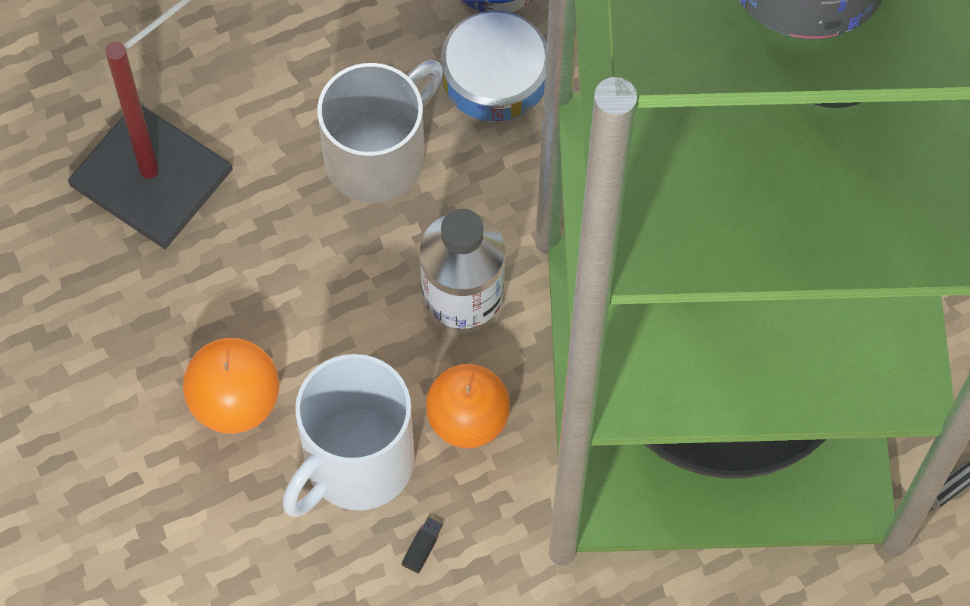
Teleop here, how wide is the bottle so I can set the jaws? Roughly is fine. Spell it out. six centimetres
